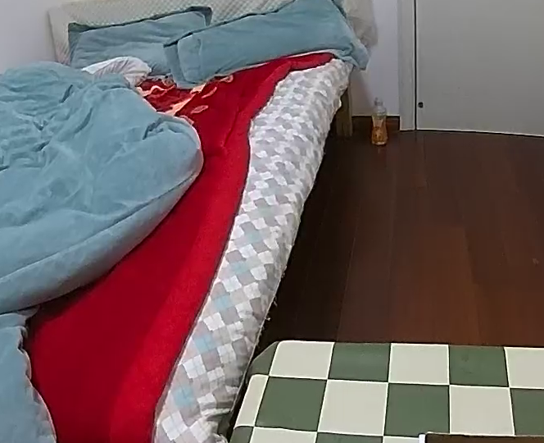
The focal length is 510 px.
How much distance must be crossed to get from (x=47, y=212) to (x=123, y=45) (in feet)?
5.494

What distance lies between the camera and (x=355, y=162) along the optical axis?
2143 millimetres

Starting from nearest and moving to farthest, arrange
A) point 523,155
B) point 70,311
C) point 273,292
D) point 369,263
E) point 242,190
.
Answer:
point 70,311 < point 273,292 < point 242,190 < point 369,263 < point 523,155

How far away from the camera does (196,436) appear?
53.7 centimetres

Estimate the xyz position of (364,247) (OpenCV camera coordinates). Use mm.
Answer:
(293, 80, 1575)

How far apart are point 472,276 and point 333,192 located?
694 millimetres

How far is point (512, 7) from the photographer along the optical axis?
1936mm

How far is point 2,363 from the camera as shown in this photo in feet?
1.744

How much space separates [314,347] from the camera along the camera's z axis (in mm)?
636

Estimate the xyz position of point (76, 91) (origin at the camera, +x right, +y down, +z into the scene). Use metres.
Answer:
(-0.526, -0.370, 1.257)

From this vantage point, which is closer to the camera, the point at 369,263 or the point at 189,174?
the point at 189,174

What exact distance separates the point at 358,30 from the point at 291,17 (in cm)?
32.1

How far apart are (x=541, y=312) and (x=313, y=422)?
0.964m

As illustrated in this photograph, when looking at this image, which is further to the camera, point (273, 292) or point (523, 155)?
point (523, 155)

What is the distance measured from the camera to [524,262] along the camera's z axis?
1.405 metres

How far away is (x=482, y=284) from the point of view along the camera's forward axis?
1.344m

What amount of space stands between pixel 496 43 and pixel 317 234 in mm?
1271

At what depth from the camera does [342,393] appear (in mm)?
561

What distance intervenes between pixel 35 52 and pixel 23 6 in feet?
0.888

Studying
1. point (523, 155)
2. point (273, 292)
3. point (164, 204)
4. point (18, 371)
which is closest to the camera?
point (18, 371)

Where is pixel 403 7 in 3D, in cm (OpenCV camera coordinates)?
(53.0, -98.4, 206.6)

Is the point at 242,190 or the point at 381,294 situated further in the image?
the point at 381,294

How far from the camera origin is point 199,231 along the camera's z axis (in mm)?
848
